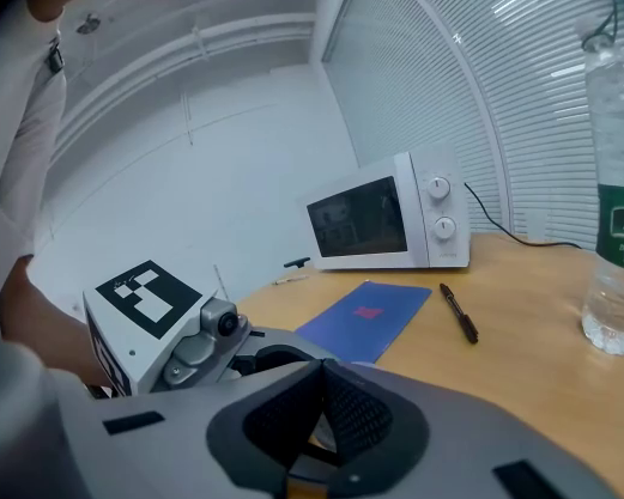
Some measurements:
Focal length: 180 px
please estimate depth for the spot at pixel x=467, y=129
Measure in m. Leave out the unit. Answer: 0.50
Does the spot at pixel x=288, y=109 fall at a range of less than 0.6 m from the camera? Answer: No
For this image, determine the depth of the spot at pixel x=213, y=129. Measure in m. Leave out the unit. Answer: 1.45
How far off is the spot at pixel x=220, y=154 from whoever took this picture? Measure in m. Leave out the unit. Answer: 1.49
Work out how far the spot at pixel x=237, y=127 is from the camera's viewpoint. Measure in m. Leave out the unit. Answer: 1.48
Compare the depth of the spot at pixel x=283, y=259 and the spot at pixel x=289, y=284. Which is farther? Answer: spot at pixel x=283, y=259
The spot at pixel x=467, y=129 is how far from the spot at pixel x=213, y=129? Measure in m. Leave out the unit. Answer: 1.89
